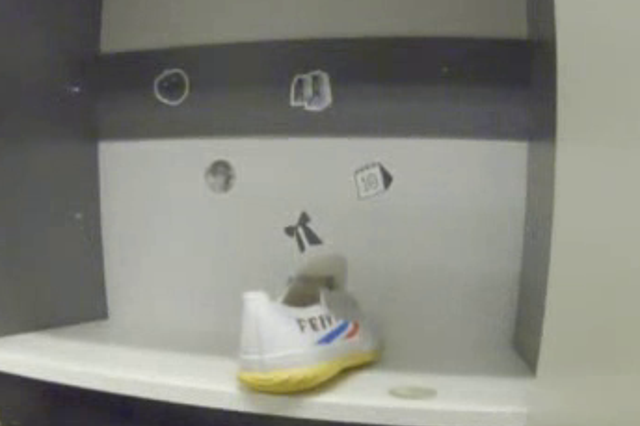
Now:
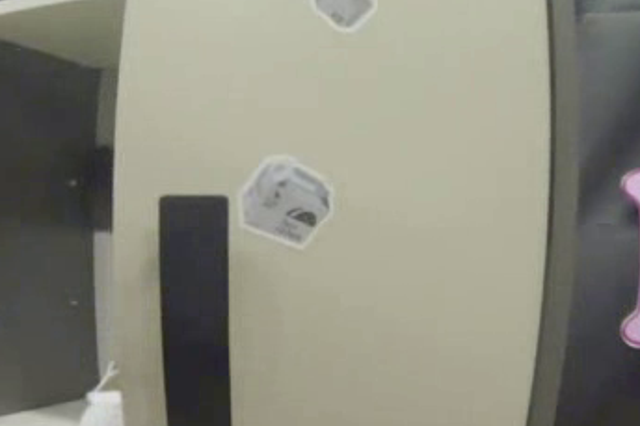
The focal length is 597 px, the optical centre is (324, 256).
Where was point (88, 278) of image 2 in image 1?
[93, 189]
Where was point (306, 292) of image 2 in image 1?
moved
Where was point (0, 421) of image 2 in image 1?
out of view
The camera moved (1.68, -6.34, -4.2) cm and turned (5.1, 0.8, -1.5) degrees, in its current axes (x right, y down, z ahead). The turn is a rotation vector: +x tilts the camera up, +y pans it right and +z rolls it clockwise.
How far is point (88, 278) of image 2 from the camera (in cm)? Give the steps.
Same point in image 1: (93, 189)
Lens distortion: too large to triangulate
Depth ≈ 72.5 cm
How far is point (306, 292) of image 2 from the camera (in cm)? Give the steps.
Same point in image 1: it moved, so can't triangulate
Depth ≈ 32.8 cm
